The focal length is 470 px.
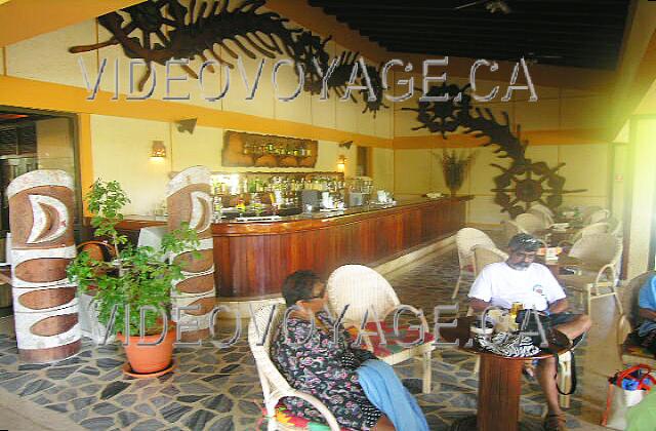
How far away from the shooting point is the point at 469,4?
5863mm

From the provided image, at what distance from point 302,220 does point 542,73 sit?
934 cm

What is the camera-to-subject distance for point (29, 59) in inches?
219

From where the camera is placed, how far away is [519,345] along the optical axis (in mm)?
2689

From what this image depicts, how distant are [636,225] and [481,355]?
235 inches

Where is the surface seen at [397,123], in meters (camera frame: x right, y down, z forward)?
(2.17, -2.87, 14.80)

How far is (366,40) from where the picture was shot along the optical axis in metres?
12.8

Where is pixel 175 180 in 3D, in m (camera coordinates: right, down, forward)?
(-1.50, -0.35, 4.65)

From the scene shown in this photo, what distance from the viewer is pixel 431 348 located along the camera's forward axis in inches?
137

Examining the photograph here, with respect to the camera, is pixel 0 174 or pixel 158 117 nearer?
pixel 0 174

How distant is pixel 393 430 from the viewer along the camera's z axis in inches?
89.6

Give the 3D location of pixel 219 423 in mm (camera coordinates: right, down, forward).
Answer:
(-724, 1390, 3166)

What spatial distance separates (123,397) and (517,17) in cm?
682

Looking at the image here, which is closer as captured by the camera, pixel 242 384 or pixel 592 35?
pixel 242 384

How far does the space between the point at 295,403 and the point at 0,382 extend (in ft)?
9.47

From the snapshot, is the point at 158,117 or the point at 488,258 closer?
the point at 488,258

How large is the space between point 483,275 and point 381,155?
11054 millimetres

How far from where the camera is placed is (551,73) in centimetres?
1184

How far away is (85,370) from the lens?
4.05m

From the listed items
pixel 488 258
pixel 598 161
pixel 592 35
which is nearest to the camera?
pixel 488 258

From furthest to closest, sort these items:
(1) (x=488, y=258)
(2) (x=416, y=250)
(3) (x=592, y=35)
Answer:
1. (2) (x=416, y=250)
2. (3) (x=592, y=35)
3. (1) (x=488, y=258)

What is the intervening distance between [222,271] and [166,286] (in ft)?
4.81

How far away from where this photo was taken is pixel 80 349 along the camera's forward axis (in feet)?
14.9
